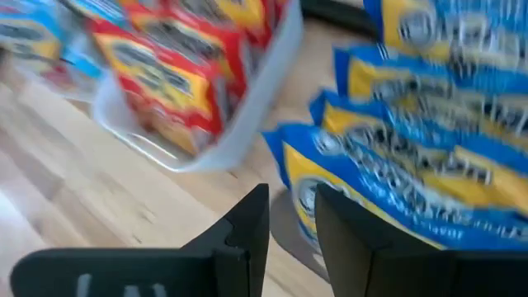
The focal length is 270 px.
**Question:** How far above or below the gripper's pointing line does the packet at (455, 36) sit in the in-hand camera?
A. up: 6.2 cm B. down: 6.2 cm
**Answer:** A

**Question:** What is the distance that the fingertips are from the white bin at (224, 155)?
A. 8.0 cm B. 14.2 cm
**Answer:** B

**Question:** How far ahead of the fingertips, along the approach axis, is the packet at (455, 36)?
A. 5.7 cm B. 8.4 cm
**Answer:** A

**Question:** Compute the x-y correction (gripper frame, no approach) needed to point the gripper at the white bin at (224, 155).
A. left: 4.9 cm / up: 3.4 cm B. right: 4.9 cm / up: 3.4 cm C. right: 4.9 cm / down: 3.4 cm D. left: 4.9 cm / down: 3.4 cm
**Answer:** D

